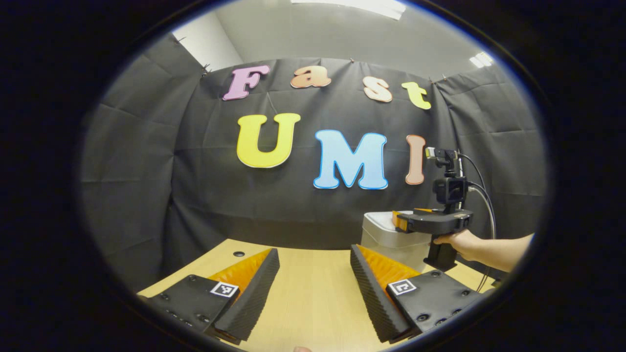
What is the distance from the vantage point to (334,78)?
0.807 meters

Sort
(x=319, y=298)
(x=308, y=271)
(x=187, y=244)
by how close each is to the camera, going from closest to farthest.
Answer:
(x=319, y=298), (x=308, y=271), (x=187, y=244)

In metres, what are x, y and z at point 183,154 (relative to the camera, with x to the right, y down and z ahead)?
(-0.866, -0.203, 0.776)

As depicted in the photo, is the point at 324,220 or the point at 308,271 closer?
the point at 308,271

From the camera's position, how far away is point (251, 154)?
0.773 m

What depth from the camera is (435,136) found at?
785 millimetres

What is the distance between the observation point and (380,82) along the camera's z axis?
0.801 m

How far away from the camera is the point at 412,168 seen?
0.755 meters

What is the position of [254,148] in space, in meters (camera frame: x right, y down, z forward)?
(-0.303, -0.195, 0.773)

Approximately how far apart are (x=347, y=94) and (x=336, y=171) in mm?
549

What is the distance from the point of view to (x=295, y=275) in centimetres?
50.8

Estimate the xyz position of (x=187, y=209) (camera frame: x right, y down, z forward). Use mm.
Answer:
(-816, 209, 770)

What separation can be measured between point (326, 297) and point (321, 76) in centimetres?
129.4

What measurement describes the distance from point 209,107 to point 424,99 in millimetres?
1566

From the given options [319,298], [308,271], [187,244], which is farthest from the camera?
[187,244]

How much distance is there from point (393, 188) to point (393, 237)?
1.724ft

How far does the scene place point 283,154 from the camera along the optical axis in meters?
0.771

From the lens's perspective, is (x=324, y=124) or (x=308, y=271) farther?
(x=324, y=124)

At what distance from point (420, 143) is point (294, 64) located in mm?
1053

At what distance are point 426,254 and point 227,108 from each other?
124.9 centimetres

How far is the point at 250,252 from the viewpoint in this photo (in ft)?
2.187

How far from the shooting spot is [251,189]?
0.770 meters

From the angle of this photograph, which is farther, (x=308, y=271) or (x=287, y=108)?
(x=287, y=108)
